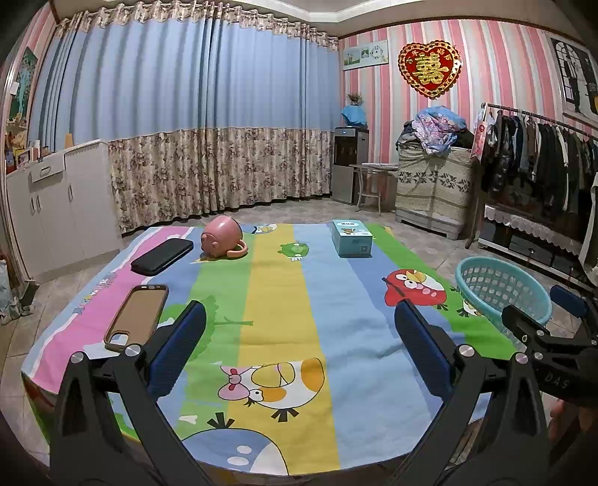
quick check: the cloth at column 276, row 306 or point column 455, row 377 closer to cam?
Answer: Point column 455, row 377, I think.
Now determine: point column 414, row 194 or point column 155, row 295, which is farther from the camera?
Answer: Point column 414, row 194 is the more distant one.
From where the camera sits, does point column 301, row 251 lie nearer than point column 172, row 352?
Answer: no
camera to point column 112, row 201 distance pls
No need to be exact.
Answer: I'd estimate 142 centimetres.
depth from camera for point column 217, row 240
No need to be exact.
Answer: About 44 centimetres.
how far between the cloth at column 276, row 306 and point column 301, row 251
No need to be exact.
Answer: It comes to 19 centimetres.
